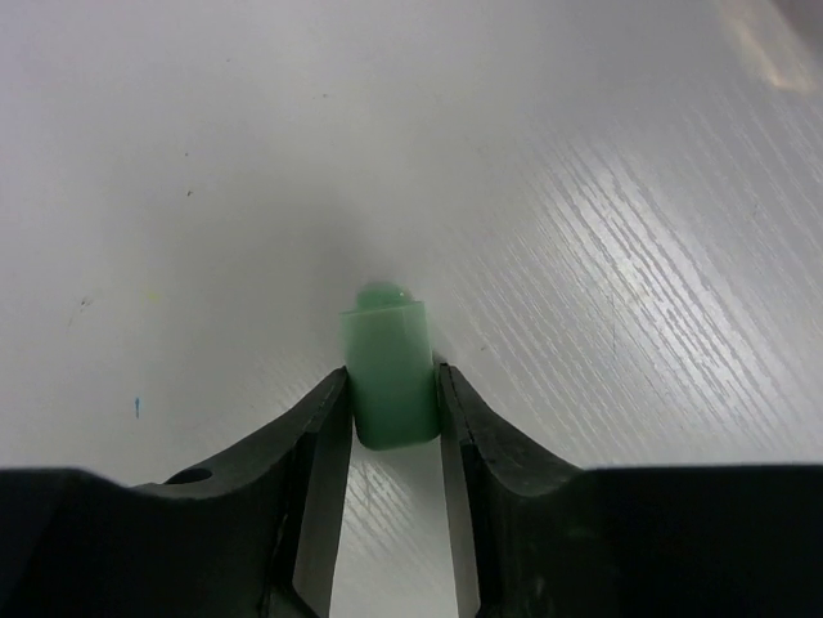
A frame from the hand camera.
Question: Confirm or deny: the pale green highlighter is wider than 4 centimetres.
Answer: no

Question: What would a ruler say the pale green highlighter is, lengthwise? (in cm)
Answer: 4.6 centimetres

